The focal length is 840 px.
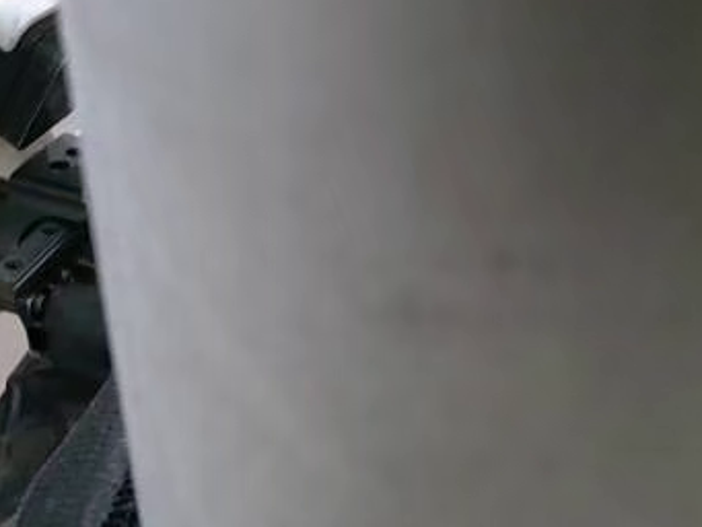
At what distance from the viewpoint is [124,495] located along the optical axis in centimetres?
6.7

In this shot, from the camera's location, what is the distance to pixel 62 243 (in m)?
0.246

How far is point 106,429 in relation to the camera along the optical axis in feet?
0.240

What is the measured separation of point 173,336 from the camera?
0.057 m

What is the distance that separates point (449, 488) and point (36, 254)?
0.217 metres

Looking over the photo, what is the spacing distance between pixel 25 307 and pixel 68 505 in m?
0.200

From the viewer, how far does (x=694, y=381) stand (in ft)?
0.169

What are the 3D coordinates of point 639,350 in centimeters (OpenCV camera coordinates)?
(1.7, 0.5, 5.0)

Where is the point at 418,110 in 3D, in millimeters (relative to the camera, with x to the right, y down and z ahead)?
(4, -8, 45)

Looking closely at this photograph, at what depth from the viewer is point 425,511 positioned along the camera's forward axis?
56 mm

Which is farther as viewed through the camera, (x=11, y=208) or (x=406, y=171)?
(x=11, y=208)

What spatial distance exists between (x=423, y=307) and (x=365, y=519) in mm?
16

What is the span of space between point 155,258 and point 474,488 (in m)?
0.026

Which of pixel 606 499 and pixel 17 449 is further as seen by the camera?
pixel 17 449

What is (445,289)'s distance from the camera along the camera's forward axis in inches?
1.93

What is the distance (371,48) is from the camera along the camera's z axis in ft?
0.145

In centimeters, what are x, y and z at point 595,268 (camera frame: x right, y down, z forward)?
(1.4, 0.0, 4.8)

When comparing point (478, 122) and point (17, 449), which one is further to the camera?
point (17, 449)

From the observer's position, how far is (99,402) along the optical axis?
0.256 feet

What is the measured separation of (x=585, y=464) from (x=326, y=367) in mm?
17

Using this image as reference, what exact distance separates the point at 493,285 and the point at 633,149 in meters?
0.011
